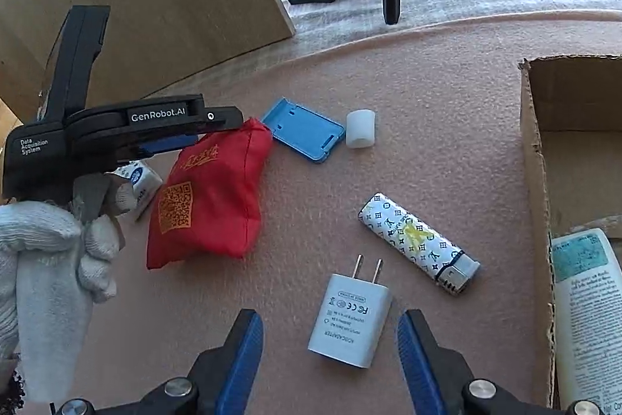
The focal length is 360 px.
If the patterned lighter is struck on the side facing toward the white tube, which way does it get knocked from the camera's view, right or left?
left
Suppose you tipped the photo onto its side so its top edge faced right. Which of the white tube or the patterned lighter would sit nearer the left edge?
the white tube
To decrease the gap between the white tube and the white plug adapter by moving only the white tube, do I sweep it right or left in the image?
left
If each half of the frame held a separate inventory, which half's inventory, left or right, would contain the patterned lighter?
right
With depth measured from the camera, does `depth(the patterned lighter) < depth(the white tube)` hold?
no
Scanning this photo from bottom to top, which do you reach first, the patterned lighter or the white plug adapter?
the white plug adapter
